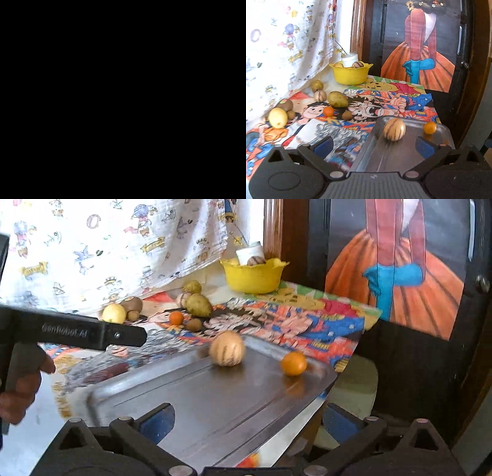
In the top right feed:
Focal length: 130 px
Prompt: Does the brown fruit at (285,104) or pixel (344,102) sit farther from the camera?
(A) pixel (344,102) (B) the brown fruit at (285,104)
Response: A

Prompt: Does pixel (361,74) or pixel (292,75) sit farther from the camera?
(A) pixel (292,75) (B) pixel (361,74)
Response: B

Prompt: Does pixel (280,132) or pixel (313,103) sit farther from the camera?
(A) pixel (280,132) (B) pixel (313,103)
Response: B

Prompt: Does pixel (313,67) or pixel (301,108) sit farther from the camera?
(A) pixel (301,108) (B) pixel (313,67)
Response: B

Prompt: Using depth, how far is pixel (344,102) from the brown fruit at (285,104)?
(A) 3.5 inches (B) 7.5 inches
Response: B

Prompt: Judging from the image, how far is pixel (280,132) from pixel (301,108)?
(A) 5.4 inches (B) 3.1 inches
Response: A

